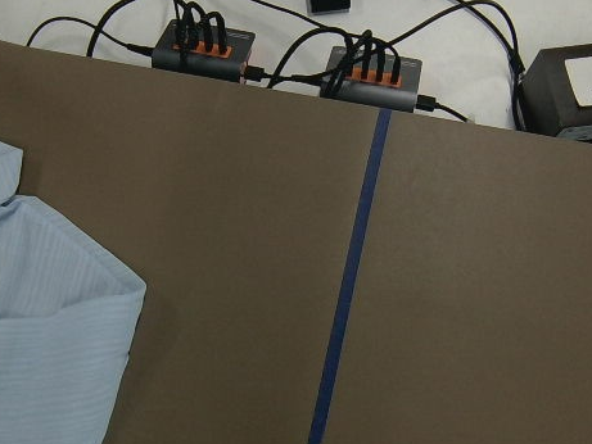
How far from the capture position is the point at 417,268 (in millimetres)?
451

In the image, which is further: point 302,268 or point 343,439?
point 302,268

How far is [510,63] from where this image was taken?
2.056ft

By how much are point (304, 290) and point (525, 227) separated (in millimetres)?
177

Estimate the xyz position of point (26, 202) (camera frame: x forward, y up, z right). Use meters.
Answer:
(0.477, 0.016, -0.217)

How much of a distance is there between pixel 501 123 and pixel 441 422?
1.063 feet

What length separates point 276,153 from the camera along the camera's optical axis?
48.6 cm

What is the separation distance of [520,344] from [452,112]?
0.858 ft

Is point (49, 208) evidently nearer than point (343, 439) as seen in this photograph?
No

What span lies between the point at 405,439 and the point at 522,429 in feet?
0.269

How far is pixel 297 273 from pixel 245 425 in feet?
0.383

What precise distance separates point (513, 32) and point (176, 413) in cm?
51.1

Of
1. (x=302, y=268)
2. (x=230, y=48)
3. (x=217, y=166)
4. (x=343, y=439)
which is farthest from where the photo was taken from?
(x=230, y=48)

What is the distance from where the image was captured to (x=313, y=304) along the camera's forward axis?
445 mm

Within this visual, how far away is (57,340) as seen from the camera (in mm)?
439

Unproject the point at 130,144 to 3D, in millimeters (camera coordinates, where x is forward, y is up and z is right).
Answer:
(492, 64, -137)

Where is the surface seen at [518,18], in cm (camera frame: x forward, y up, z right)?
(64.4, 21.7, 23.7)

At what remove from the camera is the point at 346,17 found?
65.1 centimetres

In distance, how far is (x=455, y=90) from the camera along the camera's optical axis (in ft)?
2.031

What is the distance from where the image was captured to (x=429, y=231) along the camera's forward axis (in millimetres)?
461

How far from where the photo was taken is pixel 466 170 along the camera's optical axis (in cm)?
47.6

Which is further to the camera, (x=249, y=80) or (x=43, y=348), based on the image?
(x=249, y=80)

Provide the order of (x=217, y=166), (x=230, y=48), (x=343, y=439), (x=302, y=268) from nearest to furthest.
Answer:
(x=343, y=439) < (x=302, y=268) < (x=217, y=166) < (x=230, y=48)
